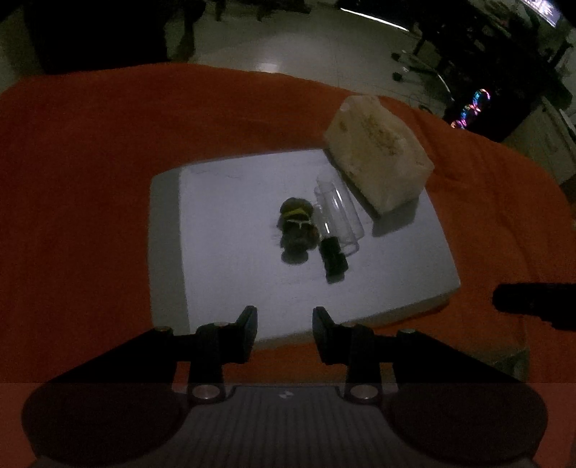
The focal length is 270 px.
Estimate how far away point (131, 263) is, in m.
0.288
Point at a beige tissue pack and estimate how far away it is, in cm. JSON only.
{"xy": [378, 162], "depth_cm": 29.4}
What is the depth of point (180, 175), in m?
0.335
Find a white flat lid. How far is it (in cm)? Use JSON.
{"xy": [230, 252], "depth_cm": 30.4}
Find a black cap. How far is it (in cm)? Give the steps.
Location: (333, 258)
Edge pixels: (328, 237), (338, 274)
Size in the image = √((338 − 328)² + (274 − 237)²) = 38 px
Actual size ≈ 4.4 cm
Distance from the camera = focal length × actual size / size in the image = 270 × 4.4 / 38 = 31.3 cm
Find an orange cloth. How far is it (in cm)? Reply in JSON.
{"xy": [79, 202], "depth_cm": 30.1}
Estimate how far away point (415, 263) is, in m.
0.321
